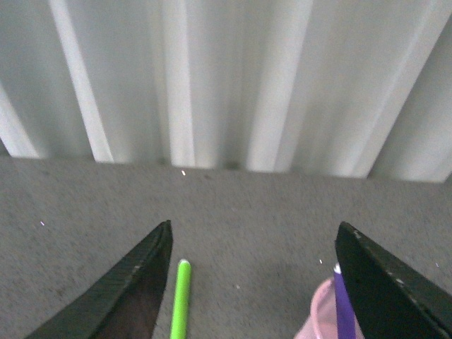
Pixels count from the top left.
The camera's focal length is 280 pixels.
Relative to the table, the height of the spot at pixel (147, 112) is 8.6 cm.
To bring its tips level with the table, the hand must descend 24.9 cm.
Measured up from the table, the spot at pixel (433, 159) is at 5.5 cm.
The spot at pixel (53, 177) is 0.0 cm above the table.
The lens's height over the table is 32.8 cm.
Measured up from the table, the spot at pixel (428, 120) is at 12.4 cm.
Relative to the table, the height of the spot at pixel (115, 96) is 13.2 cm.
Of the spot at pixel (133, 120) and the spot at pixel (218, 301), the spot at pixel (133, 120) is higher.
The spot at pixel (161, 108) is 9.6 cm above the table.
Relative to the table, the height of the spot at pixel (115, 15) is 24.8 cm.
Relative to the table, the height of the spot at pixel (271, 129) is 9.5 cm.
